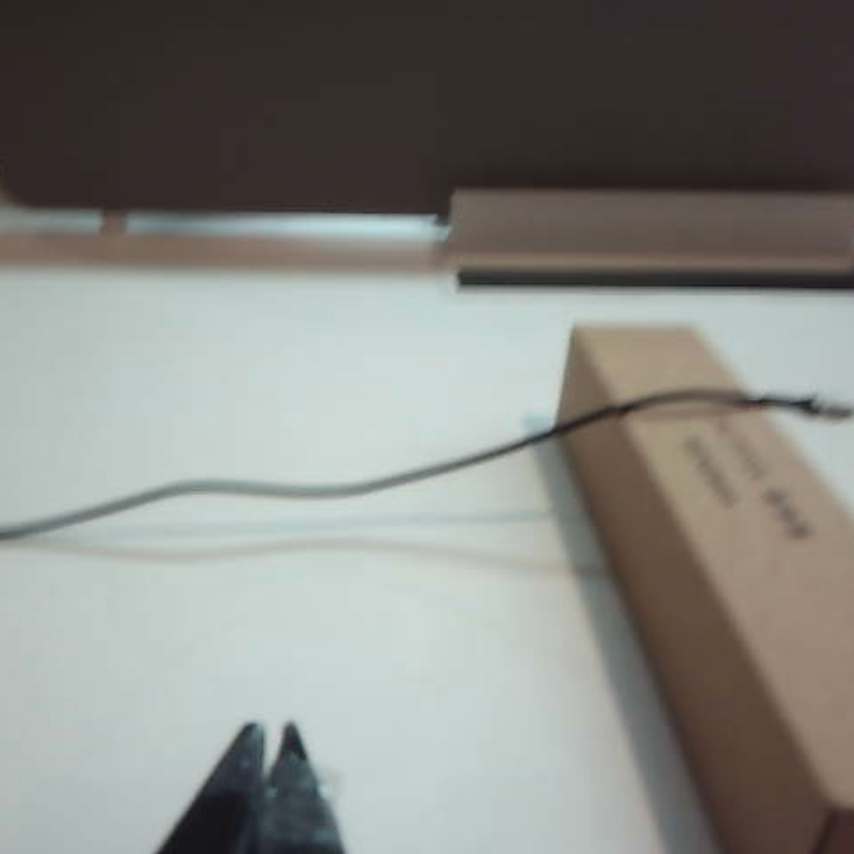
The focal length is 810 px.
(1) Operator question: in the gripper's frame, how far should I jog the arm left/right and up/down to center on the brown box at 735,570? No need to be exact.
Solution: You'd move 0.13 m to the right and 0.09 m down.
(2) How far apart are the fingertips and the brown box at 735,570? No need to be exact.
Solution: Close to 0.22 m.
